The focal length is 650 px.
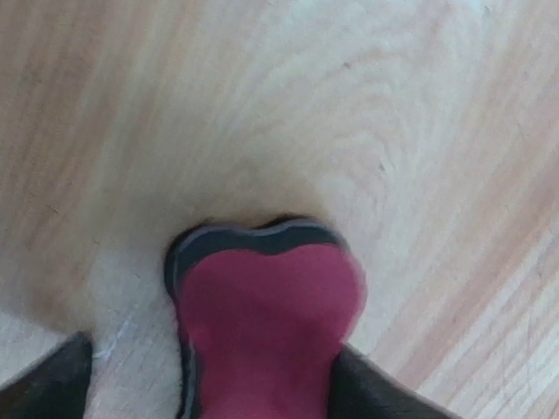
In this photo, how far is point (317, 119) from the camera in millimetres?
137

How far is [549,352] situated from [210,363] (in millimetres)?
98

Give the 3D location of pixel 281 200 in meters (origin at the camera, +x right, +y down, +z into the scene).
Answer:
(0.000, -0.002, 0.142)

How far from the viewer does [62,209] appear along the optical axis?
0.437 feet

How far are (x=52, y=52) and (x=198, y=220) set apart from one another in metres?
0.045

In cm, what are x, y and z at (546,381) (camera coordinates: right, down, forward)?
(7.2, 4.7, 17.9)

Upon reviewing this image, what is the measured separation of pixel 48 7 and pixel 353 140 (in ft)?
0.216

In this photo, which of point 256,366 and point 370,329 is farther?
point 370,329

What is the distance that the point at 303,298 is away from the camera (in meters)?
0.128

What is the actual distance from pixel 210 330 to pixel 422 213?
0.188ft

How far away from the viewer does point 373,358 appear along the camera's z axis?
0.165 meters

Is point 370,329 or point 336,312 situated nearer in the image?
point 336,312

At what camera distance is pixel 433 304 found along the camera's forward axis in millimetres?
162

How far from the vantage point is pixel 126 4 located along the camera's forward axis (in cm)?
12.0

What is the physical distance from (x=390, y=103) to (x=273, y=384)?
0.063m

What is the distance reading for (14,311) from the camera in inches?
5.51

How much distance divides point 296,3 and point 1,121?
6.1cm

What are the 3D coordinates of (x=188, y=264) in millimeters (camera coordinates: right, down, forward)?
(-18, 11, 126)

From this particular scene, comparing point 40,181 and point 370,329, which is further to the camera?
point 370,329

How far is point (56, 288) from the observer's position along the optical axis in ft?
0.458

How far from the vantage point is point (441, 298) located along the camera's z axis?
0.530 ft
